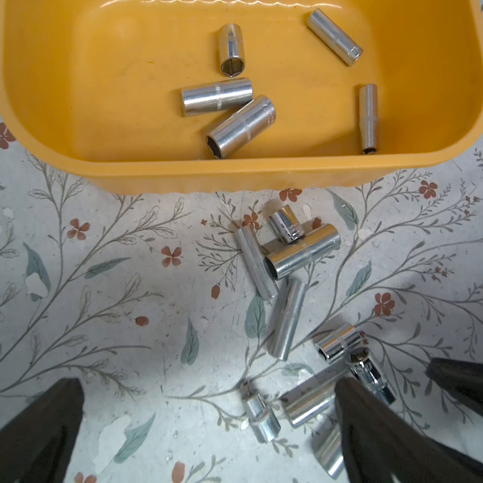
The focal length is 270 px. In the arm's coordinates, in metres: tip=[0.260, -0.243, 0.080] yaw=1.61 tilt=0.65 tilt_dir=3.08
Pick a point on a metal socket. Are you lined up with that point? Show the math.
Metal socket: pixel (319, 242)
Spot straight below the gripper: (206, 347)
Error right in the picture ≈ 0.072 m
Error up in the picture ≈ 0.061 m
Picture right, in the arm's axes = (cos(yaw), sin(yaw)) = (cos(1.61), sin(1.61)) = (-0.039, 0.999)
Picture up, in the arm's axes = (-sin(yaw), cos(yaw)) = (-0.999, -0.039)
Move = error right · picture right + error up · picture up = 0.072 · (-0.039, 0.999) + 0.061 · (-0.999, -0.039) = (-0.064, 0.070) m
Target = tip + move = (0.260, -0.243) + (-0.064, 0.070) = (0.196, -0.173) m
Distance to move = √((-0.064)² + 0.070²) = 0.095 m
Lined up (within 0.02 m)? 0.095 ≥ 0.02, so no
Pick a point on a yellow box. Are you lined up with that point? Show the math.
Yellow box: pixel (94, 64)
Spot straight below the gripper: (206, 347)
Error right in the picture ≈ -0.080 m
Error up in the picture ≈ 0.180 m
Picture right, in the arm's axes = (cos(yaw), sin(yaw)) = (cos(1.61), sin(1.61)) = (-0.039, 0.999)
Picture up, in the arm's axes = (-sin(yaw), cos(yaw)) = (-0.999, -0.039)
Move = error right · picture right + error up · picture up = -0.080 · (-0.039, 0.999) + 0.180 · (-0.999, -0.039) = (-0.177, -0.087) m
Target = tip + move = (0.260, -0.243) + (-0.177, -0.087) = (0.083, -0.330) m
Distance to move = √((-0.177)² + (-0.087)²) = 0.197 m
Lined up (within 0.02 m)? 0.197 ≥ 0.02, so no
